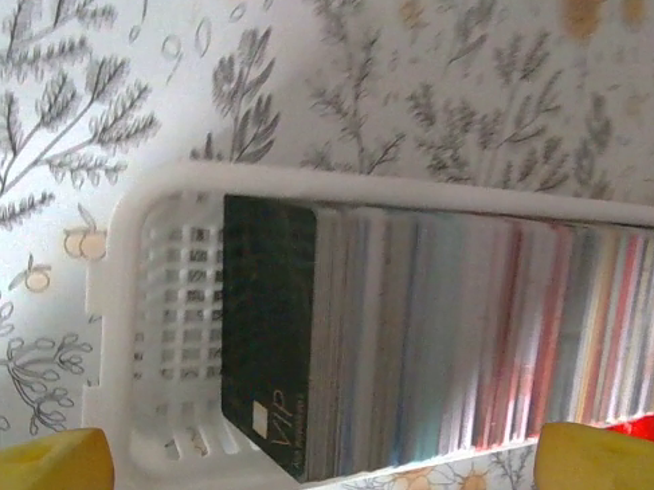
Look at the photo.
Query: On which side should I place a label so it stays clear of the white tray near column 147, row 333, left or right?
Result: right
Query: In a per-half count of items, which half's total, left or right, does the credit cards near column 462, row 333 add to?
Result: right
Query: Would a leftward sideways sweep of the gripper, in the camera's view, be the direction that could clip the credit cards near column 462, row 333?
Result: no
